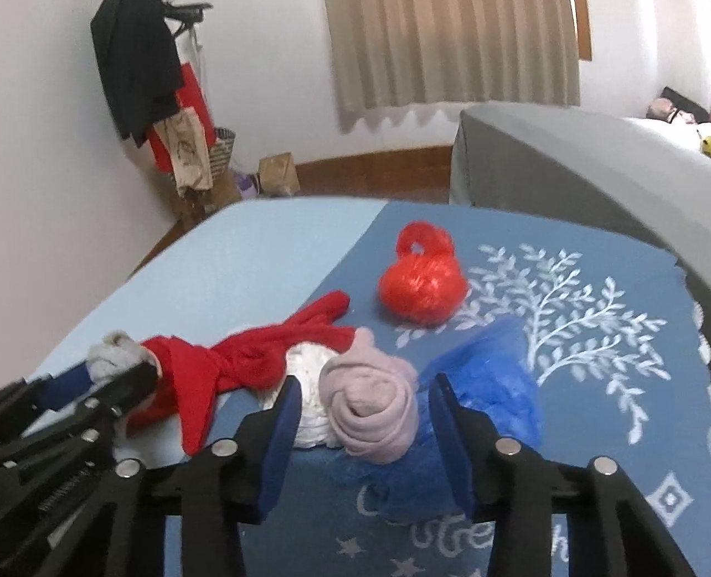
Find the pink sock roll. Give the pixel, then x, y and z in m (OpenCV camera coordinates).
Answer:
[374,405], at (0.006, 0.040, 0.112)

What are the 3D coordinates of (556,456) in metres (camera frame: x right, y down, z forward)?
(0.099, 0.083, 0.132)

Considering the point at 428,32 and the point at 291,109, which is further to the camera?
the point at 291,109

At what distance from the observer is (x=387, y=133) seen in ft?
6.29

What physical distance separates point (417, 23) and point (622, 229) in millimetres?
1661

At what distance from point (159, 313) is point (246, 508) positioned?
0.29m

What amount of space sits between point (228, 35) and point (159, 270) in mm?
1904

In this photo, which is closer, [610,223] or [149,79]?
[610,223]

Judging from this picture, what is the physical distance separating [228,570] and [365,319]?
0.20 meters

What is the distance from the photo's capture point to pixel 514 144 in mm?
928

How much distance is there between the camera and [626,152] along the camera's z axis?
0.67m

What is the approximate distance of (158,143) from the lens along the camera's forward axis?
1069 mm

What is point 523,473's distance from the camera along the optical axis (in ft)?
0.19

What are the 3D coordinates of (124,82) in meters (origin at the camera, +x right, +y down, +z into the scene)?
(-0.832, -0.741, 0.840)

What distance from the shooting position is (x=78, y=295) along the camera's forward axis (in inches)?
36.85

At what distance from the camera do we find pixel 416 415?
0.396 feet

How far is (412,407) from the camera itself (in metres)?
0.12

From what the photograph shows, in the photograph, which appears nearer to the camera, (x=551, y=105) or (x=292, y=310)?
(x=292, y=310)

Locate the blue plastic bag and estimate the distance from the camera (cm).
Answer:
(487, 383), 12.3 cm
